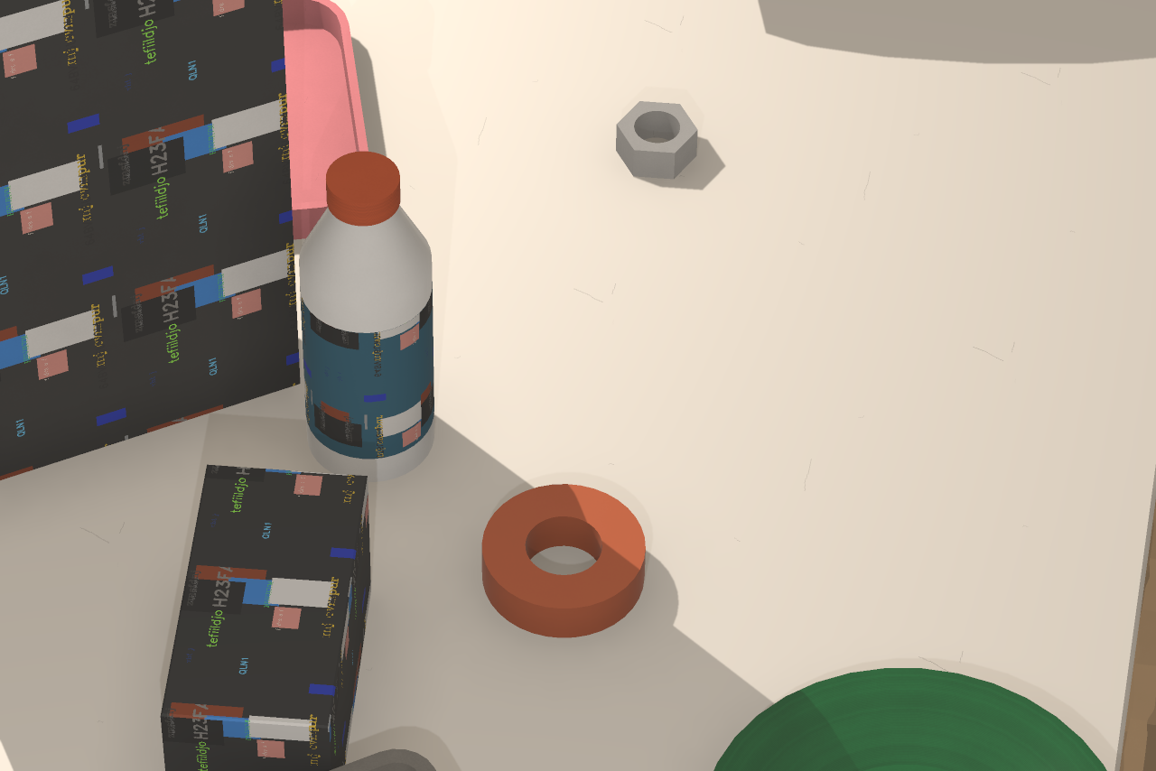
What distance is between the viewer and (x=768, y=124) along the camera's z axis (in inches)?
80.60

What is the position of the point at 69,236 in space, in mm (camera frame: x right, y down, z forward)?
(-207, -60, 1808)

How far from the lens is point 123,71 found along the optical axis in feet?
5.763

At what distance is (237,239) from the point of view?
1852mm

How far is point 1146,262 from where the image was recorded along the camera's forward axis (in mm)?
1991

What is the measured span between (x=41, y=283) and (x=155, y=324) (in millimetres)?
65

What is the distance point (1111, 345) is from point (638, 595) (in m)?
0.256

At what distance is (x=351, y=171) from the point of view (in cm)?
180.1

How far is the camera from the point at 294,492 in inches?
70.62

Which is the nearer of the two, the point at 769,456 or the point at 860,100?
the point at 769,456

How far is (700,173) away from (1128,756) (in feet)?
2.504

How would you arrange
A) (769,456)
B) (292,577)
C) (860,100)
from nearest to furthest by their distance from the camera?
(292,577) < (769,456) < (860,100)

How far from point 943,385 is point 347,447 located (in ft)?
0.866

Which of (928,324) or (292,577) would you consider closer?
(292,577)

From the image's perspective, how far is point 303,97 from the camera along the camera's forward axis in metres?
2.051

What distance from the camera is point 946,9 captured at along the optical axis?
2.101 m

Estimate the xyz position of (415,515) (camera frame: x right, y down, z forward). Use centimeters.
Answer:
(-6.9, 5.5, 188.4)

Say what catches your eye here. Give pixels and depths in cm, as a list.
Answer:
- bottle (367, 326): 182.5 cm
